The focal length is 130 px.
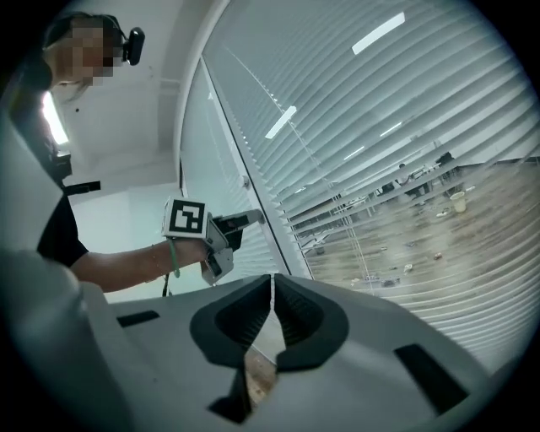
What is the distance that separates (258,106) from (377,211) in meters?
0.379

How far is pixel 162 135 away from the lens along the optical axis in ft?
6.341

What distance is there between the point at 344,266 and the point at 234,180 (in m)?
0.414

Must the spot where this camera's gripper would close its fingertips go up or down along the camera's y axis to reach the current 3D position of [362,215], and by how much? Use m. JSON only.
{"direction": "up", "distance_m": 0.051}

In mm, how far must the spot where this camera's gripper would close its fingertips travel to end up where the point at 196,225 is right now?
156

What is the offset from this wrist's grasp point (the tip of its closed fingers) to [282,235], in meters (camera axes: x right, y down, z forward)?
(0.035, 0.002, 0.212)

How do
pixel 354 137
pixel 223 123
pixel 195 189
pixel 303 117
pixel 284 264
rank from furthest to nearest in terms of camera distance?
1. pixel 195 189
2. pixel 223 123
3. pixel 284 264
4. pixel 303 117
5. pixel 354 137

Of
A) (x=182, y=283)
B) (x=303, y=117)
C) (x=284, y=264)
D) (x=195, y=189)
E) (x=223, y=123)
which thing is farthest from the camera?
(x=182, y=283)

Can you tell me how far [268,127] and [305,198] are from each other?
20.6 centimetres

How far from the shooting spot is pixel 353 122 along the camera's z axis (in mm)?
159

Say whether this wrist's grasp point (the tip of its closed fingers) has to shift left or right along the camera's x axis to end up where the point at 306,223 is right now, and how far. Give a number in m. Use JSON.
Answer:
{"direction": "right", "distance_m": 0.088}

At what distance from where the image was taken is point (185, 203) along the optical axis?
0.200 metres

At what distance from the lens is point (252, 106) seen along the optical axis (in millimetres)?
304

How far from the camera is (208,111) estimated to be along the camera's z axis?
49.9 centimetres

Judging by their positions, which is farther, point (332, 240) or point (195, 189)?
point (195, 189)

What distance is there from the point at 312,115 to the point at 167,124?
2951mm

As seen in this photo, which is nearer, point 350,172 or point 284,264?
point 350,172

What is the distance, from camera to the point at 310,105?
0.200m

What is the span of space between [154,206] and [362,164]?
9.205ft

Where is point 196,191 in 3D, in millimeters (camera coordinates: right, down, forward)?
(-596, -177, 920)

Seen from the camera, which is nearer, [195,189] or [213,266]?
[213,266]

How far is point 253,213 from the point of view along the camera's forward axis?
0.295m

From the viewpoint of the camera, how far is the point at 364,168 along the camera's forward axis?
6.78 inches

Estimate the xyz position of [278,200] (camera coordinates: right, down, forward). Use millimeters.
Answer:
(18, -36, 325)

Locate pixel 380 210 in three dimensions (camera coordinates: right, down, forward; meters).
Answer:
(0.176, -0.006, 0.168)

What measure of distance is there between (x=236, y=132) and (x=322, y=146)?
29.2cm

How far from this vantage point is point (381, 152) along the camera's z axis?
0.471 feet
